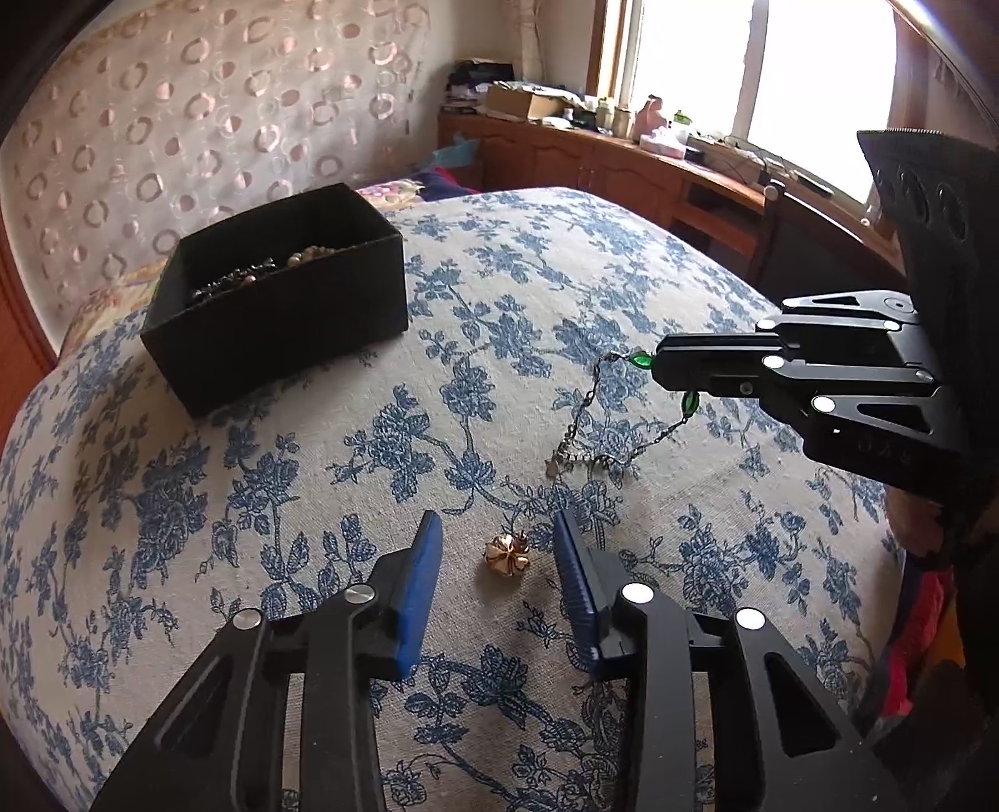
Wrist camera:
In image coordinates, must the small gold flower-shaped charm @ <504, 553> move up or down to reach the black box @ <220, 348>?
Up.
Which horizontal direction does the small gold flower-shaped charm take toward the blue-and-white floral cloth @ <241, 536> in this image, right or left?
Left.
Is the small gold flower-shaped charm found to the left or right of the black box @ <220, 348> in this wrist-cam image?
Right.
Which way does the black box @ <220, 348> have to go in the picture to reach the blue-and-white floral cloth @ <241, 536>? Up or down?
Down.
